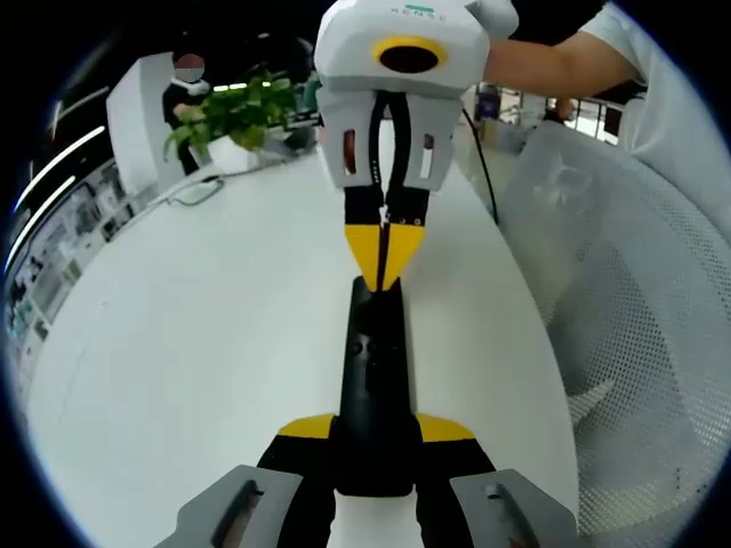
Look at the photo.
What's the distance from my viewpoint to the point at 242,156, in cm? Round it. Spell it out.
Fifty centimetres
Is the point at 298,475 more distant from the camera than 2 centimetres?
Yes
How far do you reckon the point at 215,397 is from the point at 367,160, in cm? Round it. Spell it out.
Eighteen centimetres
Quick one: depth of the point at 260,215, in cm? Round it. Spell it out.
Thirty-one centimetres
